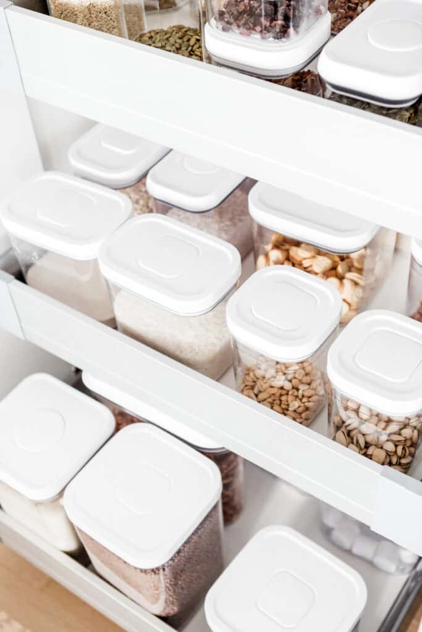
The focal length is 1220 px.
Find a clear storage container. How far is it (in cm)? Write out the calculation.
Location: (150, 518)
Edge pixels: (122, 431), (184, 615)
Span in the image = √((184 − 122)² + (615 − 431)²) = 194 px
True span ≈ 23.5 cm
Depth = focal length × true span / span in the image = 1220 × 23.5 / 194 = 147.8 cm
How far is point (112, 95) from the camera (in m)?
1.200
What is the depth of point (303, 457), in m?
1.284
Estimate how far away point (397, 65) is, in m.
1.084
